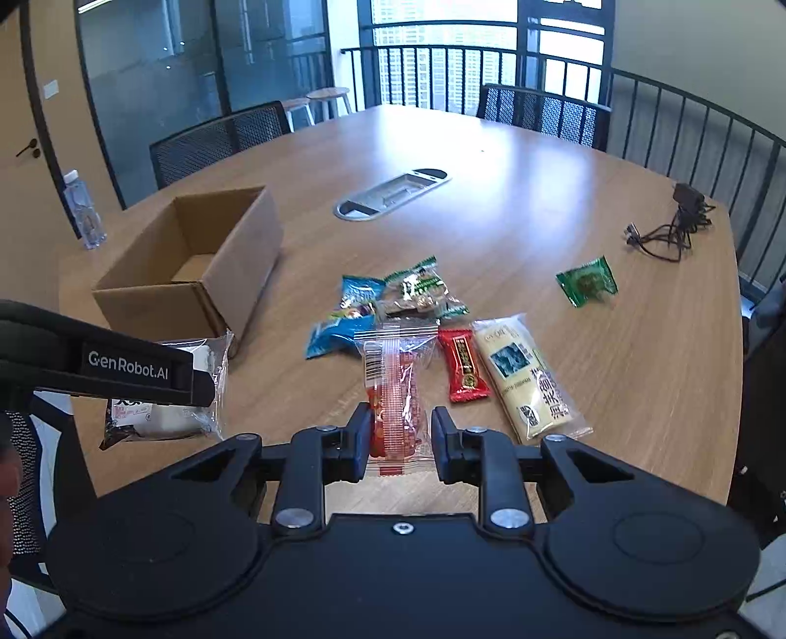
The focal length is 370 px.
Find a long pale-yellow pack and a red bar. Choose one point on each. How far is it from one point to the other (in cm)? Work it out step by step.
Long pale-yellow pack: pixel (528, 379), depth ≈ 27.7 cm
Red bar: pixel (463, 366), depth ≈ 30.5 cm
Difference across the image ≈ 4.9 cm
Depth difference = 30.5 - 27.7 = 2.8 cm
Distance = √(difference across the image² + depth difference²) = √(4.9² + 2.8²) = 5.6 cm
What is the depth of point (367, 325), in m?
0.340
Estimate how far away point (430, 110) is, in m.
1.049
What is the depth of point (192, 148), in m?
0.872
